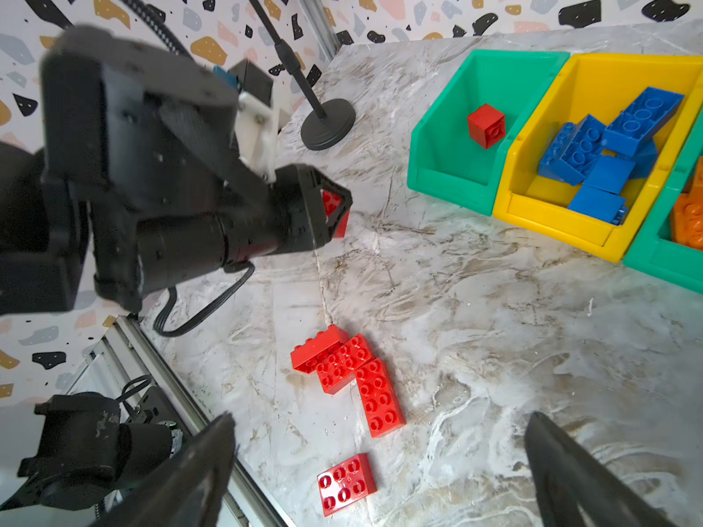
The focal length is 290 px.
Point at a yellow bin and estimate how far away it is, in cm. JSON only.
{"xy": [599, 83], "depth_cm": 31.5}
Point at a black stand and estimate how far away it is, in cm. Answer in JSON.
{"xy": [330, 121], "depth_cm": 55.4}
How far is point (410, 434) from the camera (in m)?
0.289
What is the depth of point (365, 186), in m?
0.463
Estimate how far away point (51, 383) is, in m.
0.523
